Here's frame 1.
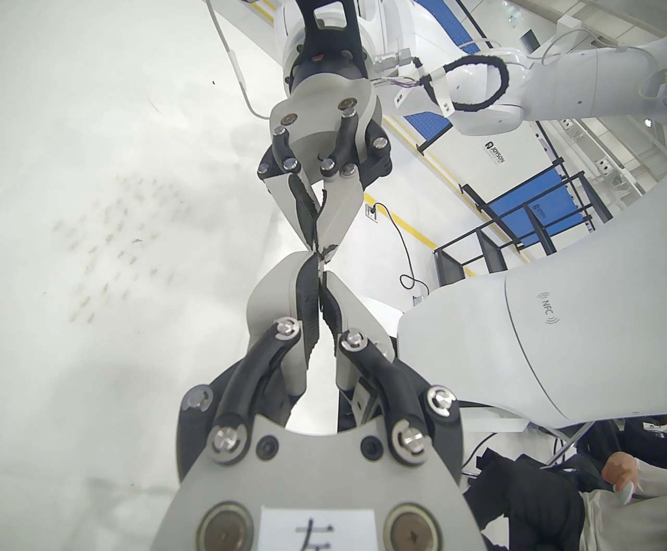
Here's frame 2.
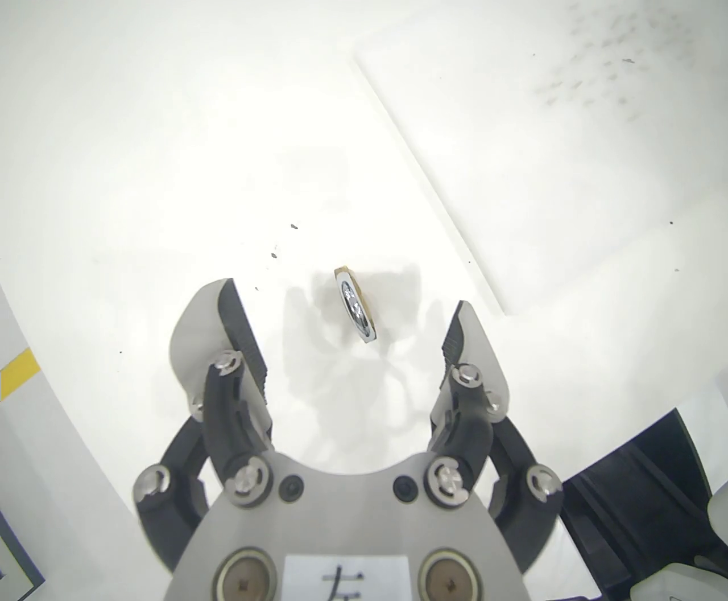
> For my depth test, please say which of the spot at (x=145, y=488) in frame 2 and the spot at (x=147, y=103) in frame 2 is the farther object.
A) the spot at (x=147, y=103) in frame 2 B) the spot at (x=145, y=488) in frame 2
A
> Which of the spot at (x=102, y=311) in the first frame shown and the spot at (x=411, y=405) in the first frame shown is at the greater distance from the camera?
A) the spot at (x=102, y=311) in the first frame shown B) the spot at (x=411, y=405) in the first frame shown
A
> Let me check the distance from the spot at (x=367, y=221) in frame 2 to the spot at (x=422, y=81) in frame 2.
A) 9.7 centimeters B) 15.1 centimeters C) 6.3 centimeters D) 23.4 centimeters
A
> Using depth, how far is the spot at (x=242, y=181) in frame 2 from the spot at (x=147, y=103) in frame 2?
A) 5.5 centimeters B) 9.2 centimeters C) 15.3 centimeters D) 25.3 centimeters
B
